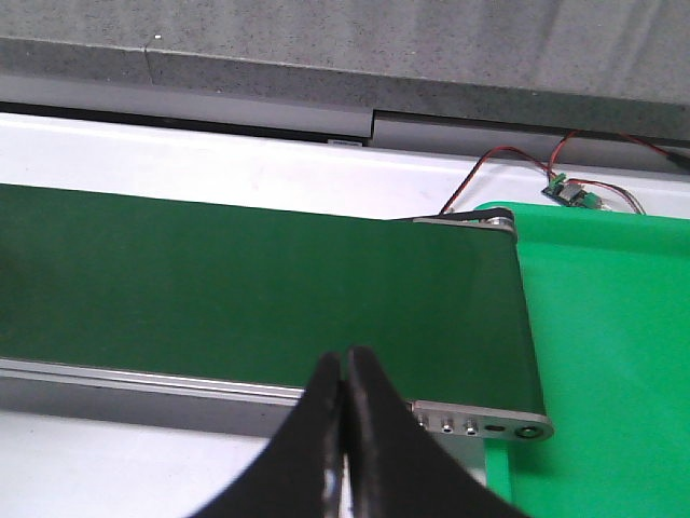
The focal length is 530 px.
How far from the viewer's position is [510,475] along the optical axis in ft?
1.121

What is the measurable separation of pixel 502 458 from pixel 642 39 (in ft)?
1.631

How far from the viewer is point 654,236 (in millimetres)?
475

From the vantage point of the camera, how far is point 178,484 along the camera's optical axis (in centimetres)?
33.2

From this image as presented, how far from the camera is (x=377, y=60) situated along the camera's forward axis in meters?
0.522

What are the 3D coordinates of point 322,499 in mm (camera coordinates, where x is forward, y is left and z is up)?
(64, 2, -30)

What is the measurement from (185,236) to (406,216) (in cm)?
21.7

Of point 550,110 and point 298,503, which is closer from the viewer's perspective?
point 298,503

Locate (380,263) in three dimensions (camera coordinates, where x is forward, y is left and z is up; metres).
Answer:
(0.376, -0.027, -0.012)

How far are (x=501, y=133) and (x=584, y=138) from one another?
0.279 ft

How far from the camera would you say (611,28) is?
600mm

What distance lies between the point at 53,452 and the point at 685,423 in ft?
1.387

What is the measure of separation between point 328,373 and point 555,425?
32.2 centimetres

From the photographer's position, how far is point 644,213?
20.50 inches

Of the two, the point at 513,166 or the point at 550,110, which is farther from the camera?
the point at 513,166

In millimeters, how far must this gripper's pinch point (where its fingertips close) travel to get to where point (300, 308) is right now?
232

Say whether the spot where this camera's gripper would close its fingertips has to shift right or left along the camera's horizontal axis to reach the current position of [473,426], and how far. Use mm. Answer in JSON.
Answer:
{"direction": "right", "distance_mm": 73}

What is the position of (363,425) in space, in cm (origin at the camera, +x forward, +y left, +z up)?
(8.3, -0.3, -2.8)

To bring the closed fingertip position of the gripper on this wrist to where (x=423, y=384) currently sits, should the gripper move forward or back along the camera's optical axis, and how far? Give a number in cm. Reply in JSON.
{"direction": "forward", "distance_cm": 19.6}

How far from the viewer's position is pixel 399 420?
83 mm

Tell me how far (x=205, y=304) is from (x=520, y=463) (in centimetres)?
22.9

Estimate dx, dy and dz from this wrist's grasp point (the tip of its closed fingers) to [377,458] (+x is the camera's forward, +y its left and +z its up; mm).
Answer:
(-44, -2, 3)

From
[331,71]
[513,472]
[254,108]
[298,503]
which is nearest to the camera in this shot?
[298,503]

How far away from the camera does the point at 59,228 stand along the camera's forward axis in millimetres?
383

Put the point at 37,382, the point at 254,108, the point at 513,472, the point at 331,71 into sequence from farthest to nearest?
the point at 254,108
the point at 331,71
the point at 513,472
the point at 37,382

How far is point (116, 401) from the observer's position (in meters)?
0.333

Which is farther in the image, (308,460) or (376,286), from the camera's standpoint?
(376,286)
